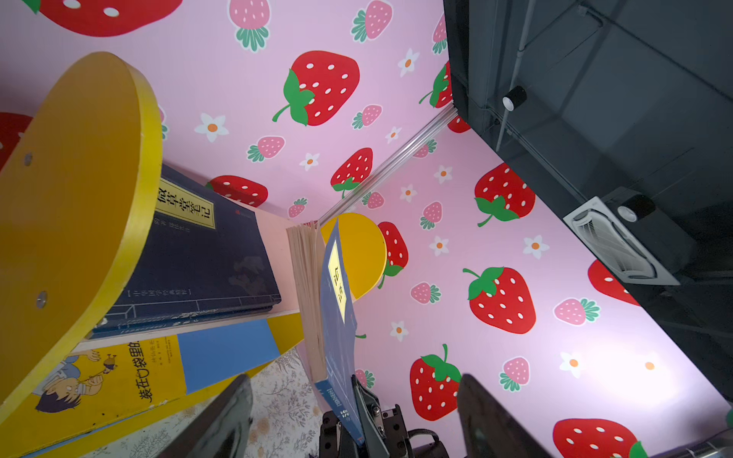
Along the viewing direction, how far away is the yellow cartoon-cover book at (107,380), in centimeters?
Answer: It's roughly 34.5 cm from the lens.
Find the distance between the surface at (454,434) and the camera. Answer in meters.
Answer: It's about 0.762 m away.
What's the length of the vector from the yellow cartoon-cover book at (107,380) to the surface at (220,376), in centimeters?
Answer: 20.3 cm or so.
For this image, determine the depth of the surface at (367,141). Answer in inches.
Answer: 31.7 in.
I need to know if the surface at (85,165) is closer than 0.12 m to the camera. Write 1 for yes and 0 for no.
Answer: 0
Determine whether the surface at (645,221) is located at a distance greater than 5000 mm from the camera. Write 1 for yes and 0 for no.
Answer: 0
